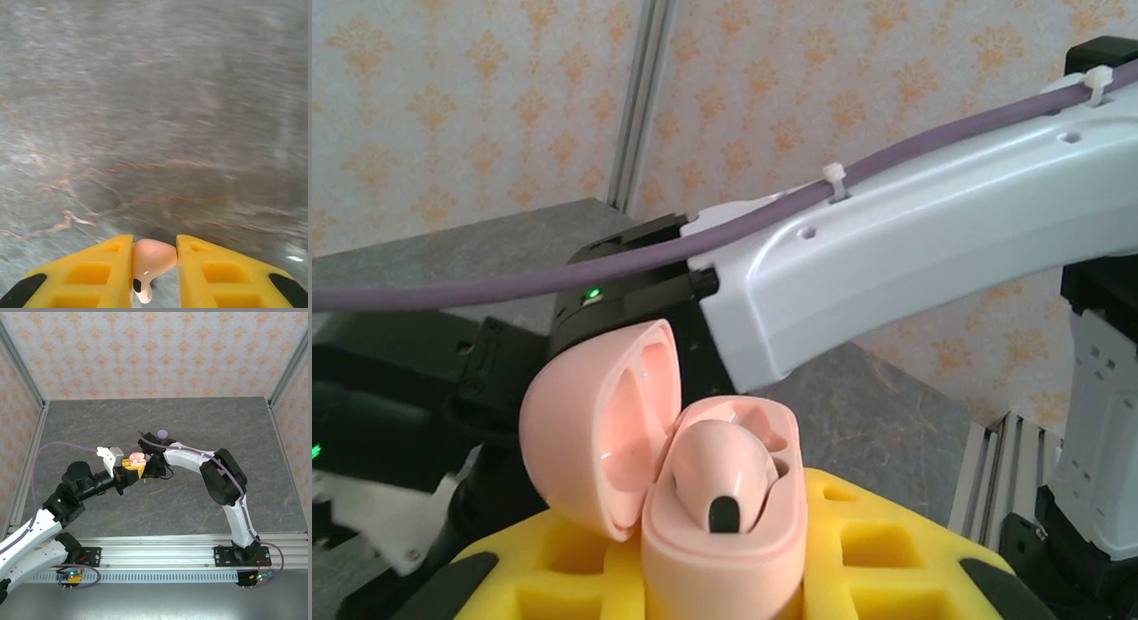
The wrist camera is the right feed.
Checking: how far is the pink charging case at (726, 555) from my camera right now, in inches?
2.1 inches
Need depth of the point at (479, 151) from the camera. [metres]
0.677 metres
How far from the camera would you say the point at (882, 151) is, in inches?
7.4 inches
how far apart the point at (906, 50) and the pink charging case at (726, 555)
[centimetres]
72.5 centimetres
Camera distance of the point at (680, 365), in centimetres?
17.2 centimetres
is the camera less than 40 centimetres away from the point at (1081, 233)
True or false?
true
